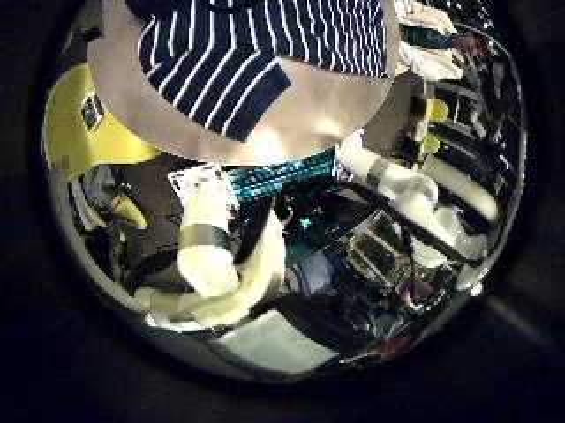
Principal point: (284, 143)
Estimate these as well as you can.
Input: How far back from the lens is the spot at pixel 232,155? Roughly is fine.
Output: roughly 228 millimeters
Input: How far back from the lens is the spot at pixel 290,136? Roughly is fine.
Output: roughly 263 millimeters
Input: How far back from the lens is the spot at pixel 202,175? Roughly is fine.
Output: roughly 261 millimeters
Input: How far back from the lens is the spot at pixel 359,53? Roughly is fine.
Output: roughly 253 millimeters
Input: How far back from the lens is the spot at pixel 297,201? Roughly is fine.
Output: roughly 345 millimeters
